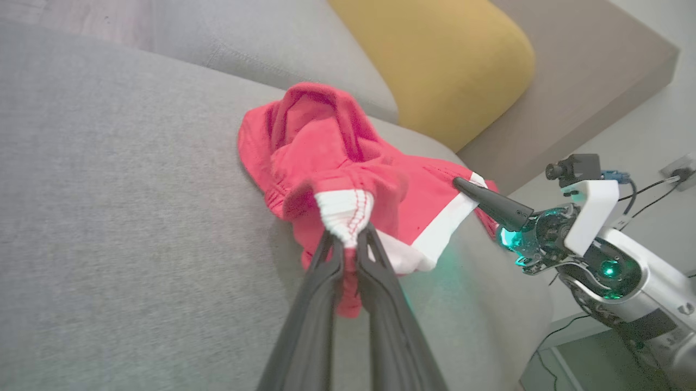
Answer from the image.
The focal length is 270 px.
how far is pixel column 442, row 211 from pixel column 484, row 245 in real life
~24.5cm
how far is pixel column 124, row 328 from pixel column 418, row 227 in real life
~21.6cm
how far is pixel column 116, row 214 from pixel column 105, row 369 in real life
~8.9cm
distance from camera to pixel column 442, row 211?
~26.0cm
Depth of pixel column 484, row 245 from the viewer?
~45.1cm
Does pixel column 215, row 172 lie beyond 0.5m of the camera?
no
